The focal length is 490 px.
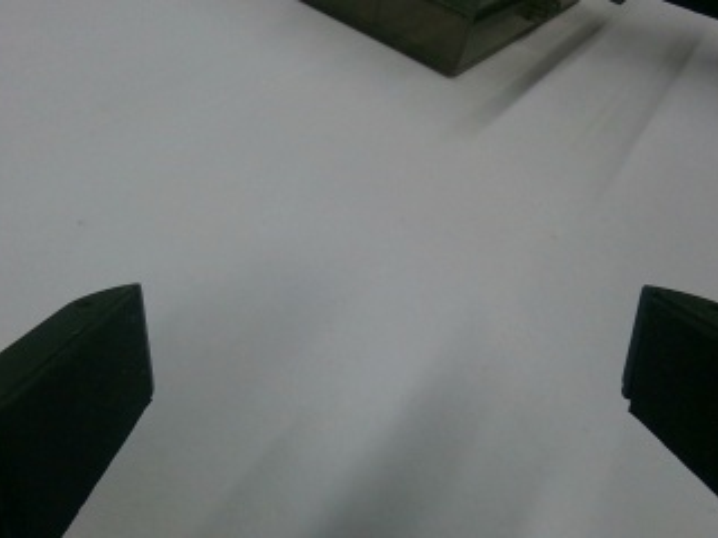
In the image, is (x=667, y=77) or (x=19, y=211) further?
(x=667, y=77)

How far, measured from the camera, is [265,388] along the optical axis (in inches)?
5.86

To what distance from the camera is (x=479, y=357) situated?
17.2 centimetres

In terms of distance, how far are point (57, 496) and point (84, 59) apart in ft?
0.810

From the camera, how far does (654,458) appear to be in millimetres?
160

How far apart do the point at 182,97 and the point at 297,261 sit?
116 millimetres

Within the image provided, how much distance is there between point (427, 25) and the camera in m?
0.289

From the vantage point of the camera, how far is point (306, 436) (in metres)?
0.142

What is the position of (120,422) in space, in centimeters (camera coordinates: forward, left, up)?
(7.9, 4.0, -2.5)

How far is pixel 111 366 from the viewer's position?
3.01 inches

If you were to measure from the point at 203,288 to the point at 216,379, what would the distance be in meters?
0.036

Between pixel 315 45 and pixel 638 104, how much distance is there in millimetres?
213

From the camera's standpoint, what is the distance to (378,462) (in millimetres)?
141

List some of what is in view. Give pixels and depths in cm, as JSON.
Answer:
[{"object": "box", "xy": [452, 30], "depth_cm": 28.2}]

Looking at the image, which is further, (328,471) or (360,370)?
(360,370)

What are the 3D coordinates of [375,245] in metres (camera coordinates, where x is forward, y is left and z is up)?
(0.197, -0.007, 0.009)

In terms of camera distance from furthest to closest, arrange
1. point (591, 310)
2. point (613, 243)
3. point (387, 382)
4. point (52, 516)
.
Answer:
1. point (613, 243)
2. point (591, 310)
3. point (387, 382)
4. point (52, 516)

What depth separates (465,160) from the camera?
0.810ft
